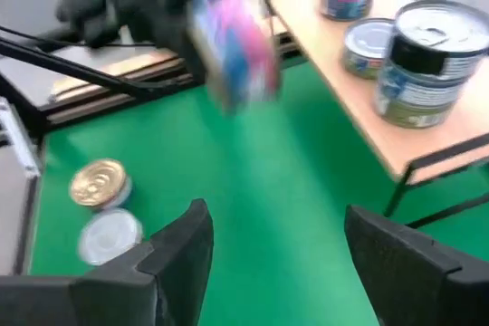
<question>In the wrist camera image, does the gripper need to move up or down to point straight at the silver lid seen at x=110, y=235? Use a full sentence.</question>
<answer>In image space, the end effector points at the silver lid seen at x=110, y=235 after moving down.</answer>
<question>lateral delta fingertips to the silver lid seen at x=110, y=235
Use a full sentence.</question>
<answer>The off-center distance of the silver lid seen at x=110, y=235 from the gripper centerline is 21.9 cm to the left.</answer>
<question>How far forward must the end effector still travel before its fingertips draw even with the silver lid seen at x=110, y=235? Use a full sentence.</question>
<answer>Projected onto the approach axis, the distance from the fingertips to the silver lid seen at x=110, y=235 comes to 26.2 cm.</answer>
